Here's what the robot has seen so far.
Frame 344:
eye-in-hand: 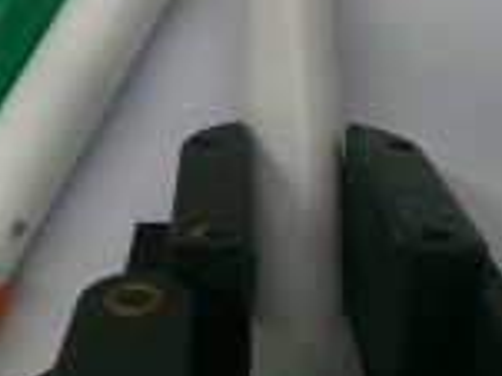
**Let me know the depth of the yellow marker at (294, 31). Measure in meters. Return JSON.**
{"value_m": 0.097}

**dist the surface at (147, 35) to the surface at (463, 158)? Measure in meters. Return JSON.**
{"value_m": 0.059}

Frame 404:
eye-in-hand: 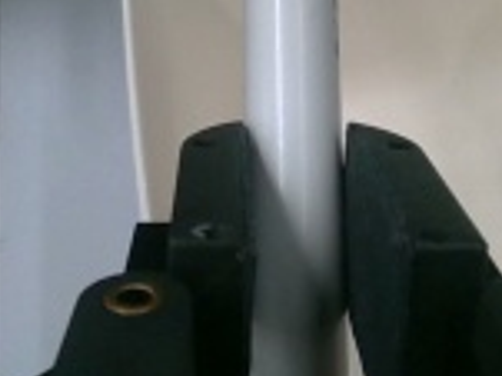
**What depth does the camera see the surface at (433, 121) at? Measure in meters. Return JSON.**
{"value_m": 0.311}

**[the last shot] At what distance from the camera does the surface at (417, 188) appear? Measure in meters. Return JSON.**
{"value_m": 0.078}

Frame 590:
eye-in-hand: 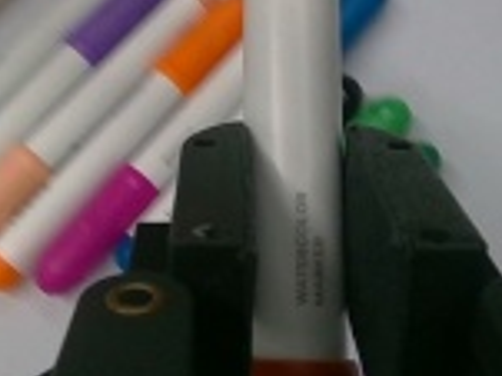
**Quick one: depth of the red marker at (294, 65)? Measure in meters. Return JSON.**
{"value_m": 0.096}

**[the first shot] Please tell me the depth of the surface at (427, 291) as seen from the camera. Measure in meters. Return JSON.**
{"value_m": 0.072}

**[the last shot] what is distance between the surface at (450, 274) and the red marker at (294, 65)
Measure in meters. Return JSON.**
{"value_m": 0.036}

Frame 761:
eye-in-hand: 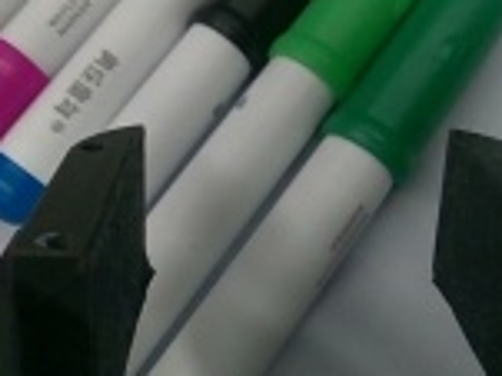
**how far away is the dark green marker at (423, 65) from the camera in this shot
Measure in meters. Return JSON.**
{"value_m": 0.129}

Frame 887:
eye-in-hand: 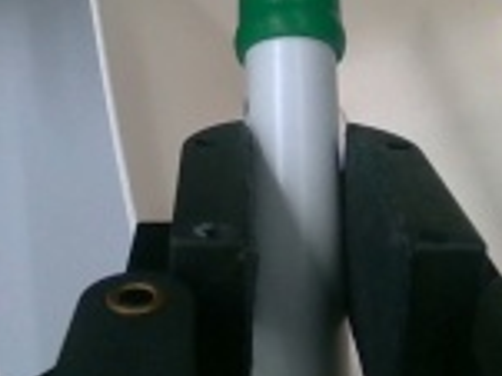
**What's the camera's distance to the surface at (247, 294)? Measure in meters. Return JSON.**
{"value_m": 0.076}

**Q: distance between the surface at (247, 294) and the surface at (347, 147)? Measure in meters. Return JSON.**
{"value_m": 0.035}

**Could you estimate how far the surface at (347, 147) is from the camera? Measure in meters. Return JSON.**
{"value_m": 0.104}

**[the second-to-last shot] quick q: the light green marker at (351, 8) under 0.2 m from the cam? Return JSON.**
{"value": true}

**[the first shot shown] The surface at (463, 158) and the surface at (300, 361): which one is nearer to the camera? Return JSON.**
{"value": "surface at (300, 361)"}

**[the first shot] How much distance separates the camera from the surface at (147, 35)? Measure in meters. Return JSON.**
{"value_m": 0.125}

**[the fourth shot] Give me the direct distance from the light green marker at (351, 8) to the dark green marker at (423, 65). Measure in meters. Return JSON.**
{"value_m": 0.017}

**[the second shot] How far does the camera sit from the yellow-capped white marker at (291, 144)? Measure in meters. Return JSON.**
{"value_m": 0.095}

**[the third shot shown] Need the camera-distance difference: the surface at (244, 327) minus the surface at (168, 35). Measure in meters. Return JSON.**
{"value_m": -0.179}

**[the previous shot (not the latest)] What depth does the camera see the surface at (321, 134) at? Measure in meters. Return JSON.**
{"value_m": 0.137}

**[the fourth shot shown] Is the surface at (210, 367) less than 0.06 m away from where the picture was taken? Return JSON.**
{"value": false}

